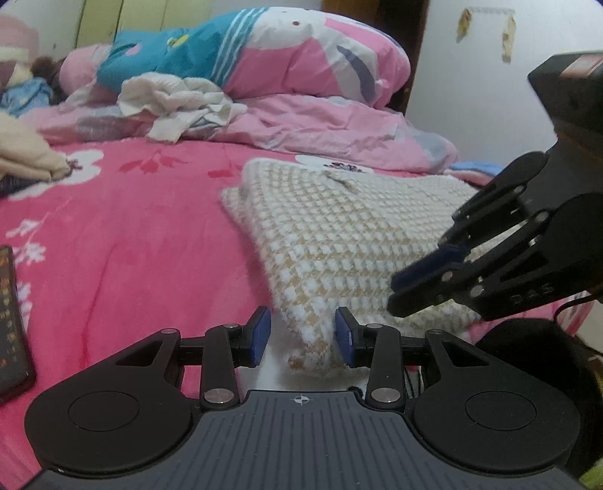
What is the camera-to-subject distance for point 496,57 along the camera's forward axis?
116.5cm

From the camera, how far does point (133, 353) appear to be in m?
0.073

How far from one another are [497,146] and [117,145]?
184.8 centimetres

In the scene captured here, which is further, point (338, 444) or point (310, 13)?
point (310, 13)

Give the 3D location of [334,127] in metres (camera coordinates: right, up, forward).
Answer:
(0.087, 0.337, 0.724)

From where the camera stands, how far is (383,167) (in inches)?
27.12

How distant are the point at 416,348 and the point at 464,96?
2.051 metres

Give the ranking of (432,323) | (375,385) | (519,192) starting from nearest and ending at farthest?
(375,385) → (519,192) → (432,323)

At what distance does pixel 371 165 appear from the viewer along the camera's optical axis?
2.219 feet

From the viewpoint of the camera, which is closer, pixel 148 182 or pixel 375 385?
pixel 375 385

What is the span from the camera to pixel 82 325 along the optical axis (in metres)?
0.136

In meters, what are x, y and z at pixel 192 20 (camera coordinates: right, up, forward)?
(-0.812, 1.697, 1.454)

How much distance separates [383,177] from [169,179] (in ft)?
1.032

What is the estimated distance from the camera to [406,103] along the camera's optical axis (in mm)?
1992

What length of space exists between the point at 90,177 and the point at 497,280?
1.642 ft

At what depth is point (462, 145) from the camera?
5.194 feet

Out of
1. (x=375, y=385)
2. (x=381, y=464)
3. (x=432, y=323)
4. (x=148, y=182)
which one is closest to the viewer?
(x=381, y=464)

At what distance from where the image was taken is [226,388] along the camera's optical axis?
6.5cm

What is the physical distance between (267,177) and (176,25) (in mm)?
2103

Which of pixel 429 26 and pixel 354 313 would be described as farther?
pixel 429 26

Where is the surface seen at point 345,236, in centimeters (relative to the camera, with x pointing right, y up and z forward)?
(3.3, 1.1, 22.0)

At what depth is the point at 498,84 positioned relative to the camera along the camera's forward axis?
1226 millimetres

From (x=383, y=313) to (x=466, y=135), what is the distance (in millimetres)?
1883
